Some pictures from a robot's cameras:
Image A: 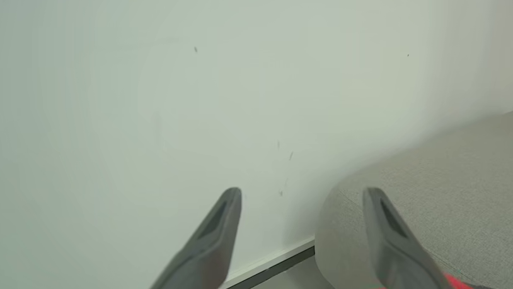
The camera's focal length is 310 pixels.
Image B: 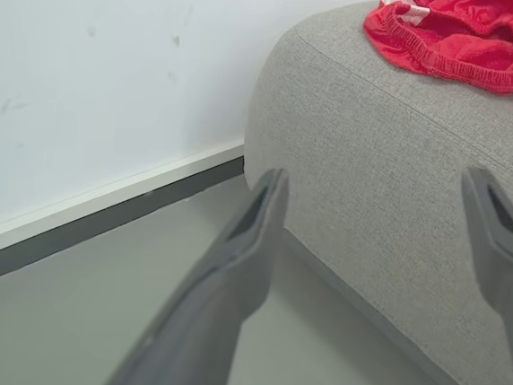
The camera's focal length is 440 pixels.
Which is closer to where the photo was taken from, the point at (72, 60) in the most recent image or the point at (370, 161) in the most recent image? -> the point at (370, 161) in the most recent image
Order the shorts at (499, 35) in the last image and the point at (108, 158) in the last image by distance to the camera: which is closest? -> the shorts at (499, 35) in the last image
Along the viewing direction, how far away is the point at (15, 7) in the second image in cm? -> 42.7 centimetres
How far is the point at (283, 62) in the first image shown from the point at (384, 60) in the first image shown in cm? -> 29.6 centimetres
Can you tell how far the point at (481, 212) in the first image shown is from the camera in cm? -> 45.2 centimetres
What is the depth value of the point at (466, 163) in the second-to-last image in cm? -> 59.3 centimetres
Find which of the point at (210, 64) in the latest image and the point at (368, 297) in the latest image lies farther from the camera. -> the point at (210, 64) in the latest image
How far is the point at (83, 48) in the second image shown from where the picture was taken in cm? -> 48.0 centimetres
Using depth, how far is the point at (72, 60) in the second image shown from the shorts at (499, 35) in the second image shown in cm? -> 42.6 centimetres
